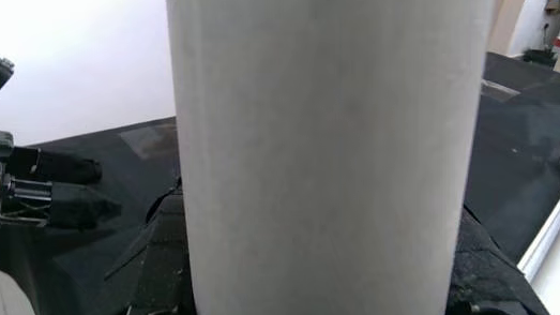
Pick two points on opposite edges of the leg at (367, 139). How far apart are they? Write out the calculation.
Physical size: about 3.8 cm
Edges: (179, 139), (472, 139)
Size in the image = 472 - 179 = 293 px
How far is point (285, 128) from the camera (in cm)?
5.0
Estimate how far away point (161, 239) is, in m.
0.07
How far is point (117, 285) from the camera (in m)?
0.06
